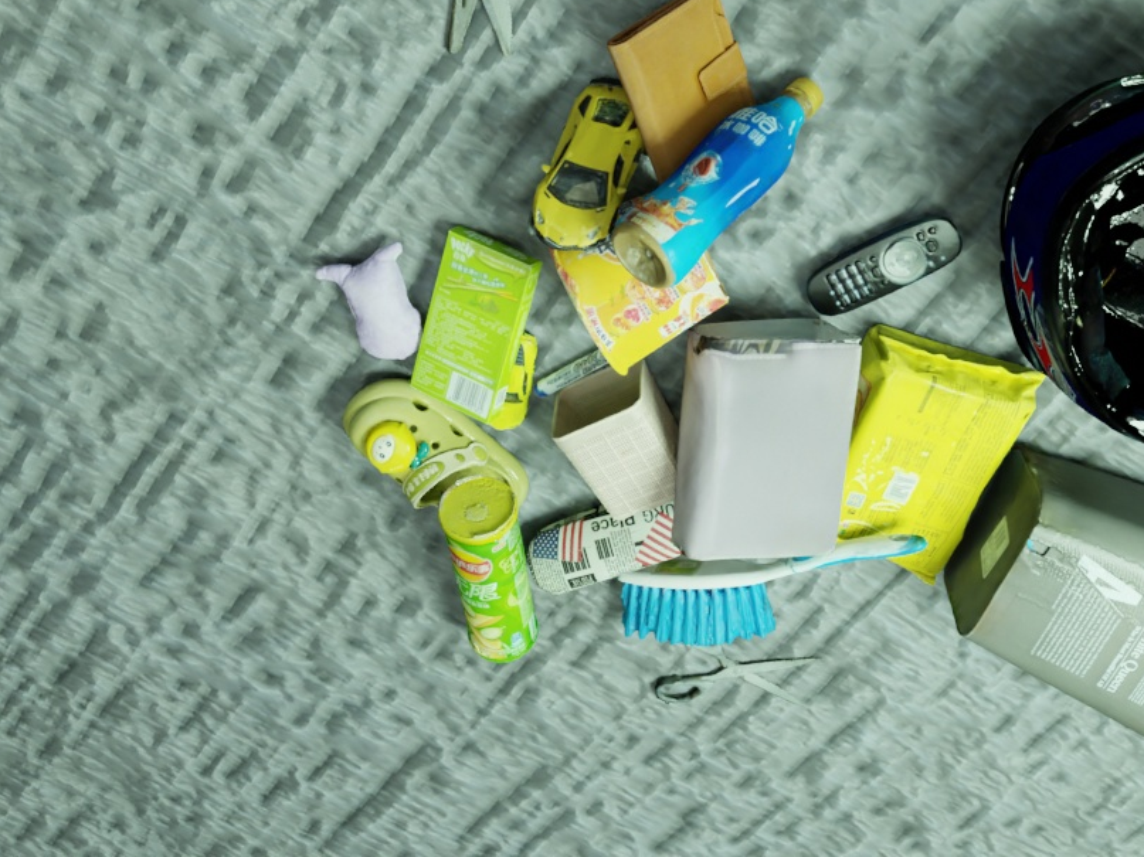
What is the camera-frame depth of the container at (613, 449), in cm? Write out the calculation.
Opposite edges: (613, 371), (613, 518)
Real size across the view ≈ 13.2 cm
Size in pixels = 518 - 371 = 147 px
Focal length ≈ 1300 px
Depth = focal length * real size / size in pixels = 1300 * 13.2 / 147 = 116.7 cm
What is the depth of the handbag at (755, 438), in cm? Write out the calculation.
Opposite edges: (766, 319), (766, 559)
Real size across the view ≈ 20.6 cm
Size in pixels = 559 - 319 = 240 px
Depth = focal length * real size / size in pixels = 1300 * 20.6 / 240 = 111.6 cm
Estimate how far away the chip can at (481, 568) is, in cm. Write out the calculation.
Opposite edges: (468, 475), (516, 658)
Real size across the view ≈ 17.9 cm
Size in pixels = sqrt((516 - 468)^2 + (658 - 475)^2) = 189 px
Depth = focal length * real size / size in pixels = 1300 * 17.9 / 189 = 123.1 cm
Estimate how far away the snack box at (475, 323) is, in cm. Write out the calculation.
Opposite edges: (497, 241), (454, 407)
Real size across the view ≈ 15.0 cm
Size in pixels = sqrt((497 - 454)^2 + (407 - 241)^2) = 171 px
Depth = focal length * real size / size in pixels = 1300 * 15.0 / 171 = 114.0 cm
